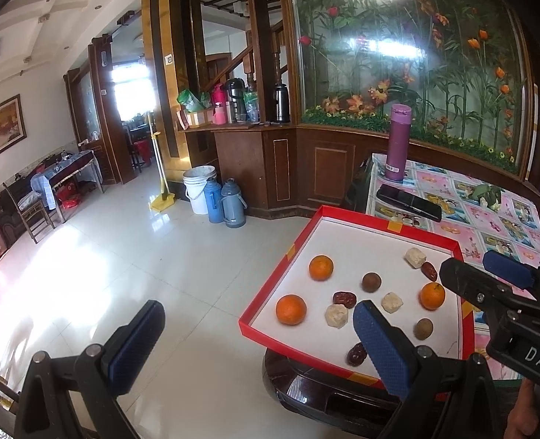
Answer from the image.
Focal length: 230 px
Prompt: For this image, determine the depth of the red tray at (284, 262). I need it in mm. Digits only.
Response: 289

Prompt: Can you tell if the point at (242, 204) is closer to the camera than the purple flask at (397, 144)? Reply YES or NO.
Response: NO

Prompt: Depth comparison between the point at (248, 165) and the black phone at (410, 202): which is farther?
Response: point at (248, 165)

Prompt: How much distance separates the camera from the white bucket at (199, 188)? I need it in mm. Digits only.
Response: 1833

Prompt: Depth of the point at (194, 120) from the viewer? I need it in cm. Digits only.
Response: 171.5

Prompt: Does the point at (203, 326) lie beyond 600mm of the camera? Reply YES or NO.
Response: YES

